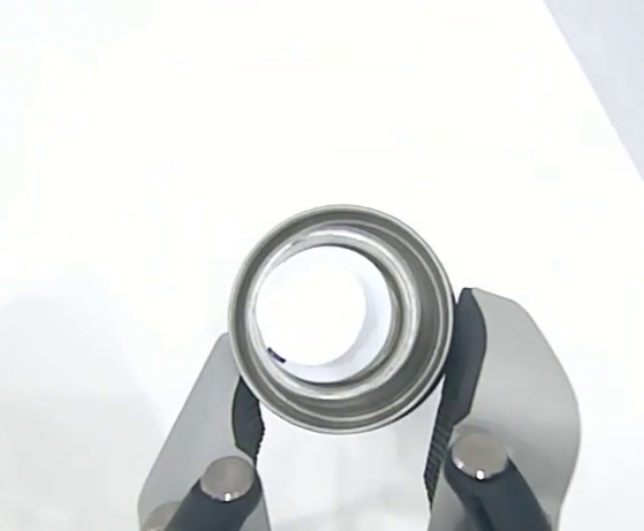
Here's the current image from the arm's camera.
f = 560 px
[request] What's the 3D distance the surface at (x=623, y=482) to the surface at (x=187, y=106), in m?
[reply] About 0.217 meters apart.
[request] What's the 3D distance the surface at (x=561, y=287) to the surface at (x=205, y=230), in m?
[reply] About 0.136 meters apart.
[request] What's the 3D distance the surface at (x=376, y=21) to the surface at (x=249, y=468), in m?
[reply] About 0.184 meters apart.
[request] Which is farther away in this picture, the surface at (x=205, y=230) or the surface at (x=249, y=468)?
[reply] The surface at (x=205, y=230) is more distant.
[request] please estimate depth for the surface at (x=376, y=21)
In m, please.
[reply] Maybe 0.220 meters.
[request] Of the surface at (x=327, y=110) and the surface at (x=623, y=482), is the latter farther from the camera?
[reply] no
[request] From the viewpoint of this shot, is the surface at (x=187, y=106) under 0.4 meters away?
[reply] yes
